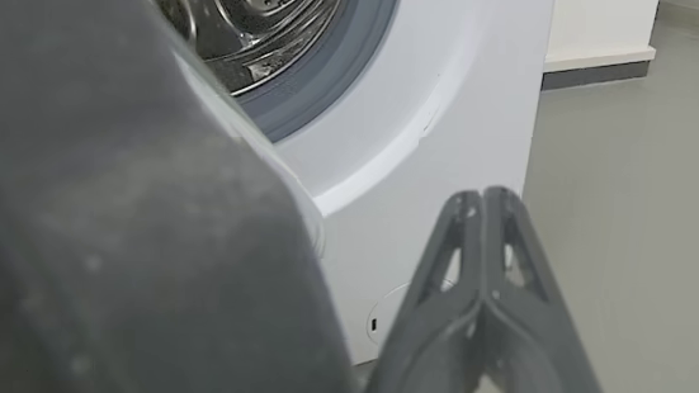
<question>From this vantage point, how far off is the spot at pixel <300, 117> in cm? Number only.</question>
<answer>53.2</answer>
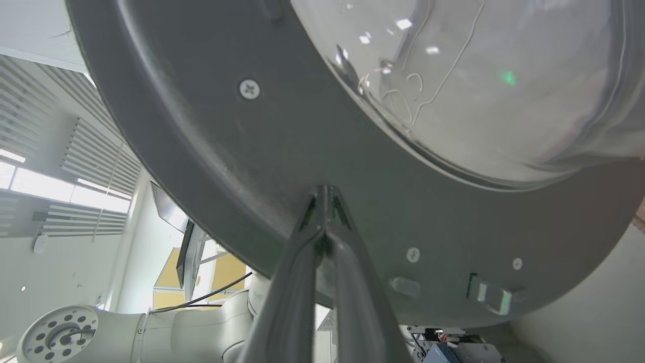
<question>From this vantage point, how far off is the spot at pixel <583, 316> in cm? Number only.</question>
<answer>41.0</answer>
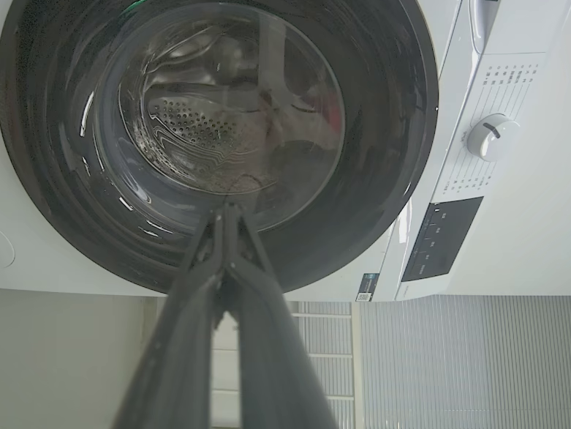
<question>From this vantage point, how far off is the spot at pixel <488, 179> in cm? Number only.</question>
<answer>53.3</answer>
